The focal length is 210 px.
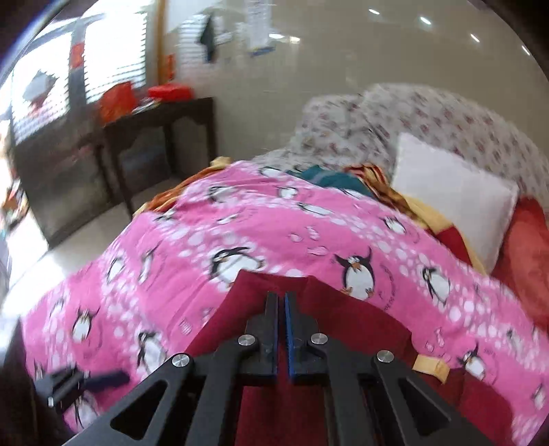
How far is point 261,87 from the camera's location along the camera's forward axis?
39.62 inches

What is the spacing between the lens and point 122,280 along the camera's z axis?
240 mm

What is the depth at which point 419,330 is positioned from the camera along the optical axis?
0.170 meters

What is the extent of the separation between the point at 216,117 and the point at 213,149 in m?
0.274

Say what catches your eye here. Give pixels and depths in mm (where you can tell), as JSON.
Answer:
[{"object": "red garment", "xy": [343, 319], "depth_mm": 149}, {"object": "red cushion", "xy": [528, 247]}, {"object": "blanket", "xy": [275, 223], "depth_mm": 241}, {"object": "white pillow", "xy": [453, 202], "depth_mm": 377}, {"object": "dark wooden side table", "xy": [154, 117], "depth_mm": 1055}]

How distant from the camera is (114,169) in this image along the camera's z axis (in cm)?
98.1

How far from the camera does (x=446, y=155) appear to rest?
1.344ft

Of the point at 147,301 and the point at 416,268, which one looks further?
the point at 416,268

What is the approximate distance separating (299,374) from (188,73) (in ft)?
6.767

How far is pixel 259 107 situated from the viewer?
1.095m

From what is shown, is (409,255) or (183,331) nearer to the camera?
(183,331)

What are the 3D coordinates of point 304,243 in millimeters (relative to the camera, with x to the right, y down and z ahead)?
(29, 0, 215)

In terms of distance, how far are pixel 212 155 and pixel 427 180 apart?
1568 mm

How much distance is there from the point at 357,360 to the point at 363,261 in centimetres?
14.9

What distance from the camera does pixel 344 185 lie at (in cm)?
46.6

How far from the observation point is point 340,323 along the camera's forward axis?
146 mm

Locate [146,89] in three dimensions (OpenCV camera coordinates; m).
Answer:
(-1.129, -1.346, 1.218)

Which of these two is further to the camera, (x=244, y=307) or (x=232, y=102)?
(x=232, y=102)
